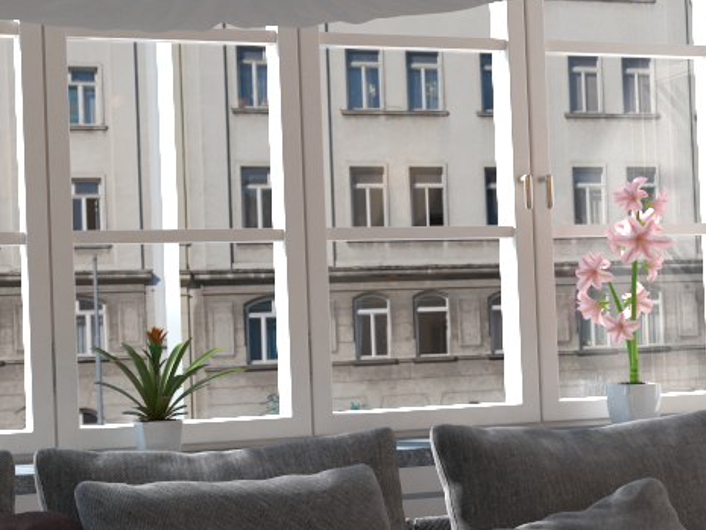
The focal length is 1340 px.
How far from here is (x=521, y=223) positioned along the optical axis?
3.85m

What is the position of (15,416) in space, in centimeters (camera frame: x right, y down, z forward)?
(-1424, 642, 5569)

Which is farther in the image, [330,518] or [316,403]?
[316,403]

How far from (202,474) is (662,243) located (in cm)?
151

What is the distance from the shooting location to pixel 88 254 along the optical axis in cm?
5645

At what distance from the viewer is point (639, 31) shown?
52.7 m

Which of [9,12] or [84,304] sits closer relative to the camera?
[9,12]

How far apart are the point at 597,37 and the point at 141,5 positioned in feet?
174

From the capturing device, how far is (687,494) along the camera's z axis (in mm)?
3178

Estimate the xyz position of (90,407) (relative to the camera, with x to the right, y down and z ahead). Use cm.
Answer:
(-1107, 602, 5581)

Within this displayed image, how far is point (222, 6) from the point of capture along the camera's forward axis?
1.37 m

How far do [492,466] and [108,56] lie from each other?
55.5 m

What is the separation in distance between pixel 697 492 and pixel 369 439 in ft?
2.60

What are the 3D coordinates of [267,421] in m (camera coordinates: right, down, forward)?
(-0.23, 0.41, 3.53)

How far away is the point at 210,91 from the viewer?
179ft

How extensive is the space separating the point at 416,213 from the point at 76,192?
1462cm

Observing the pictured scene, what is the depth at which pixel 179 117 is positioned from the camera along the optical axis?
54.5m

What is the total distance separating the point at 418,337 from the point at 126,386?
12.6m

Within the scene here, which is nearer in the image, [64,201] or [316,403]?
[64,201]

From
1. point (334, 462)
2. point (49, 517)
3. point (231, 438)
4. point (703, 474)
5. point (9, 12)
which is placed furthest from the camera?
point (231, 438)

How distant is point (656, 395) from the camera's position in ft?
12.3

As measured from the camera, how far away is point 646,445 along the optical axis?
3.24 m

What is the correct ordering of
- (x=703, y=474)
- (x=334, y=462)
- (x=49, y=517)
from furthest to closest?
(x=703, y=474) → (x=334, y=462) → (x=49, y=517)
